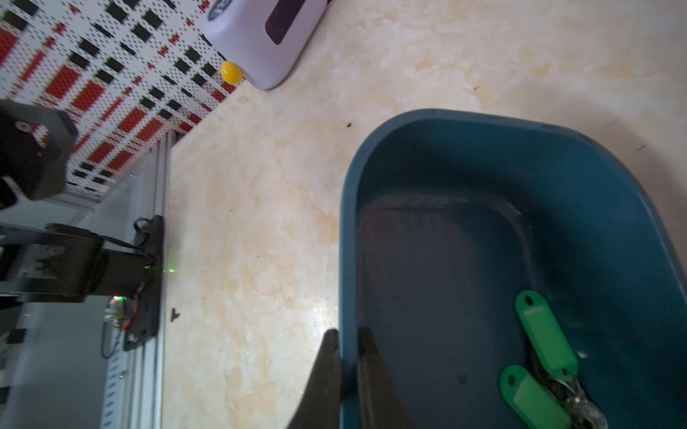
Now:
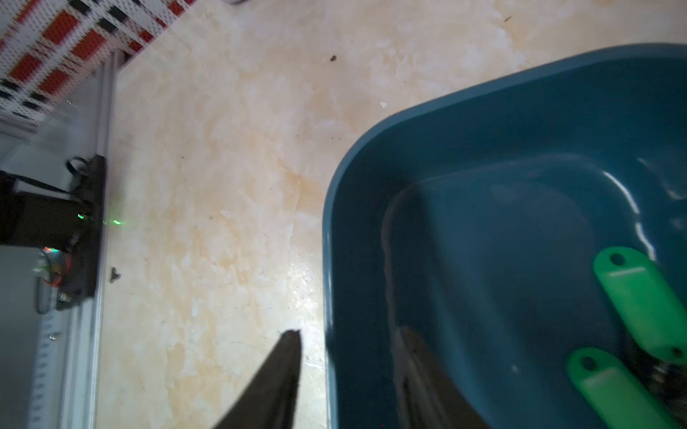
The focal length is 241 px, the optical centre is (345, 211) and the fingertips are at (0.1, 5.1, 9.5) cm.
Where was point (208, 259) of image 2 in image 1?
[257, 291]
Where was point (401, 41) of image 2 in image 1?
[399, 109]
